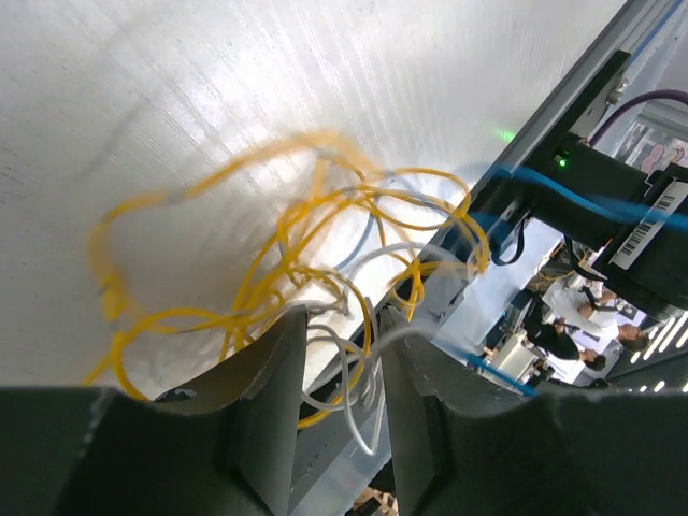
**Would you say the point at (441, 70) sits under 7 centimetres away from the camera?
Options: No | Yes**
No

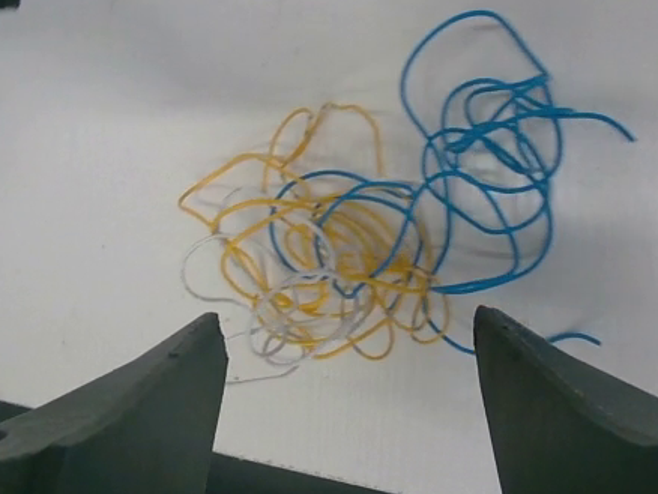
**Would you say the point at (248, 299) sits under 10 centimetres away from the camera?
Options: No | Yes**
No

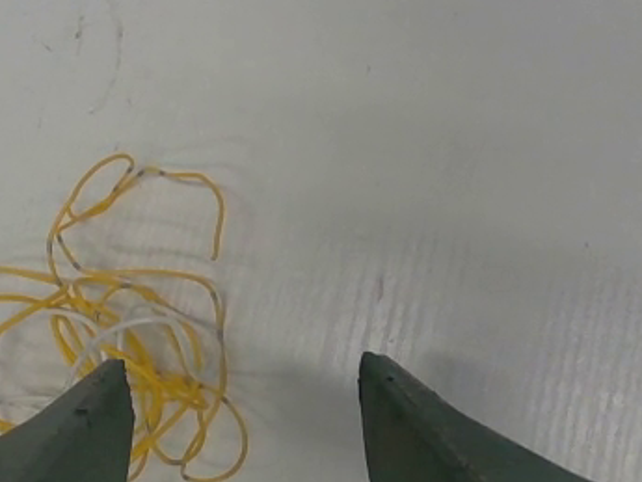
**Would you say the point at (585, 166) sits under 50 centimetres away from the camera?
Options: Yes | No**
Yes

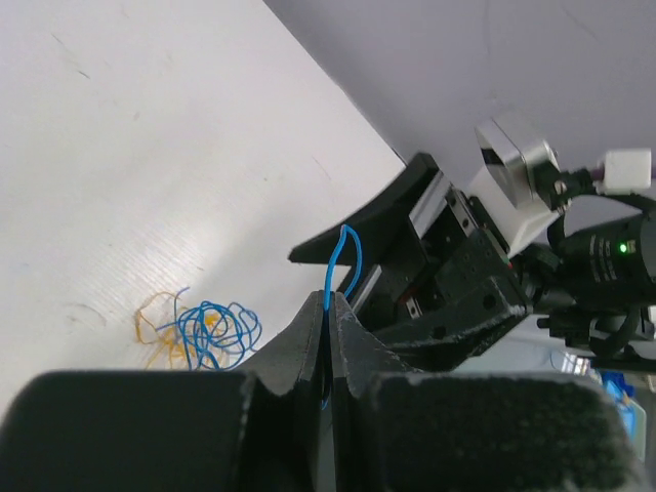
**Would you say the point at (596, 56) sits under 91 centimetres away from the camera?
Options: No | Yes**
Yes

